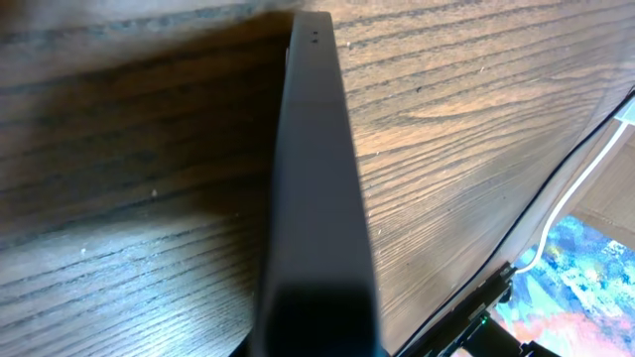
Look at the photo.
Give the 3D distance separating pixel (x=233, y=108) and pixel (x=404, y=227). Report lengths in mm.
135 mm
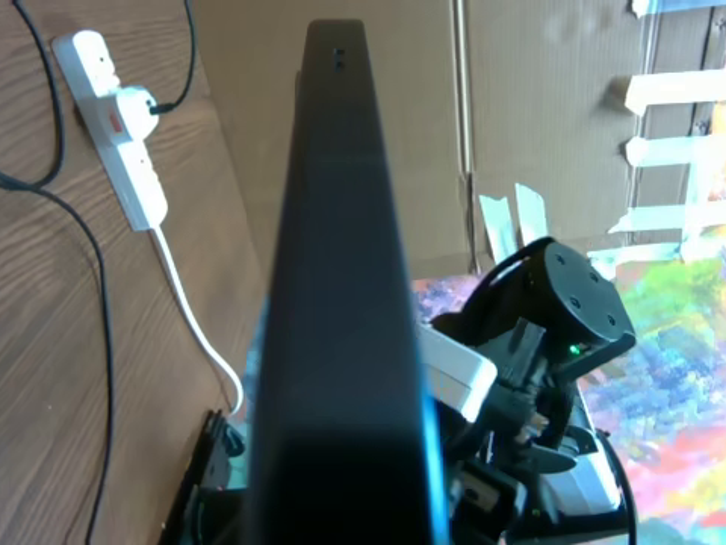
Give the 3D distance separating pixel (x=459, y=150) and the socket strip located at (x=120, y=127). Report lengths in mm.
609 mm
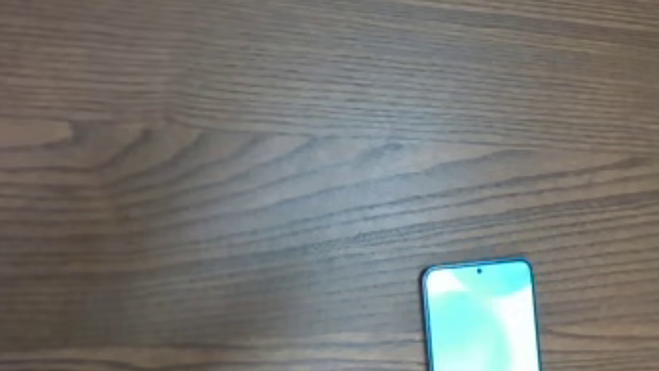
Give the 3D distance separating pixel (x=500, y=212) and pixel (x=358, y=229). Report lengths in mm.
97 mm
